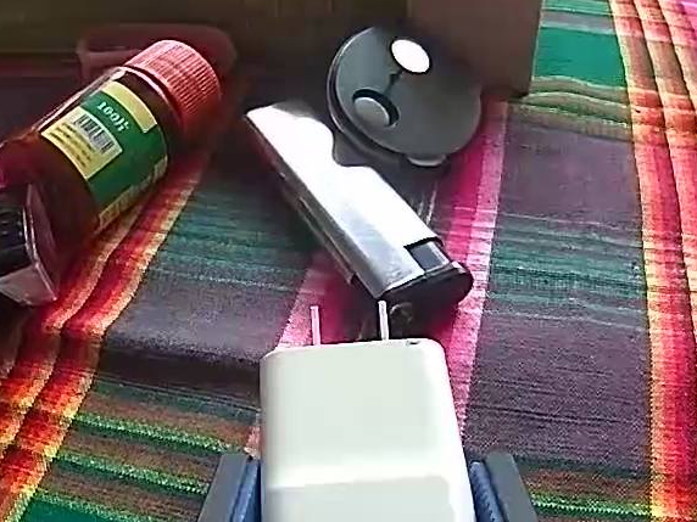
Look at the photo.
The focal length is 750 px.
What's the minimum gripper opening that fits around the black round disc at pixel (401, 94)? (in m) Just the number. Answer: 0.041
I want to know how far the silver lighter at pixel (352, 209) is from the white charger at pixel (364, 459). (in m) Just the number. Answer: 0.069
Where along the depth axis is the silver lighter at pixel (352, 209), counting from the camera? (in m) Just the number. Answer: 0.166
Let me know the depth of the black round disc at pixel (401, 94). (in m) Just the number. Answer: 0.186
